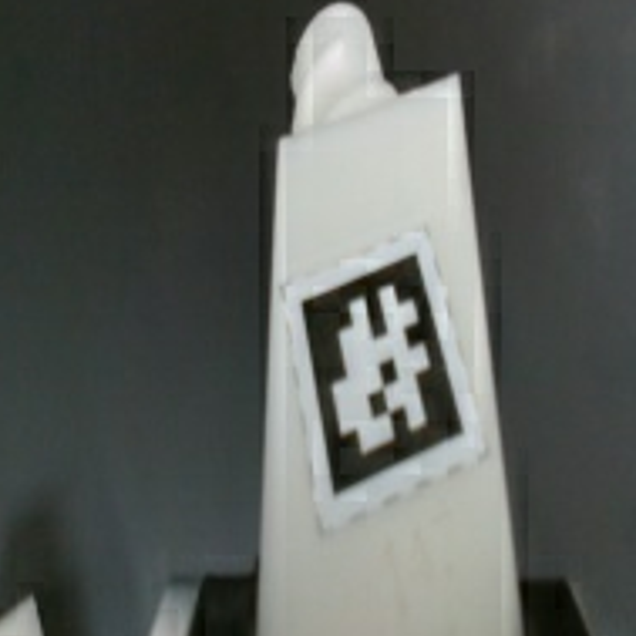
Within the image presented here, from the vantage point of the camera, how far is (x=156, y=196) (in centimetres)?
18.5

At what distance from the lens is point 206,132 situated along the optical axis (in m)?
0.184

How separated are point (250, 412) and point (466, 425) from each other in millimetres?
111

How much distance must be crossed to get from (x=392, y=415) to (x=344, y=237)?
2.0cm

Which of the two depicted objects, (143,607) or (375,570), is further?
(143,607)

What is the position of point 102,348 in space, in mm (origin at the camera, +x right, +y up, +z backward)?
(-73, -6, -185)

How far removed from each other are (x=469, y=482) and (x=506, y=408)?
0.102 meters

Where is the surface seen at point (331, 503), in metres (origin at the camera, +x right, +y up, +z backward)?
(0.002, -0.015, -0.077)

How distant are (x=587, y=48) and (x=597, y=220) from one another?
1.27 inches

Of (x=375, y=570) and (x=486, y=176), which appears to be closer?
(x=375, y=570)

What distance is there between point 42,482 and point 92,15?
91 mm

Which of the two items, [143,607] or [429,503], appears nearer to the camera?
[429,503]

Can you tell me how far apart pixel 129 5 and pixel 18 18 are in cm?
3.9

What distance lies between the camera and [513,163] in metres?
0.174

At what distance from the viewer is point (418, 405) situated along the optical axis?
0.080 m

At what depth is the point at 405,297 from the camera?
0.085 metres

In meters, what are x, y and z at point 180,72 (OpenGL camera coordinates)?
(-0.047, 0.047, -0.185)

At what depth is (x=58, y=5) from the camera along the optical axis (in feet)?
0.622

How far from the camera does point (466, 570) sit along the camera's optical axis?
7.5 centimetres

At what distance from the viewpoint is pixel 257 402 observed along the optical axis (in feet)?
0.591

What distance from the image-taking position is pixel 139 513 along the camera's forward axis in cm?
18.3
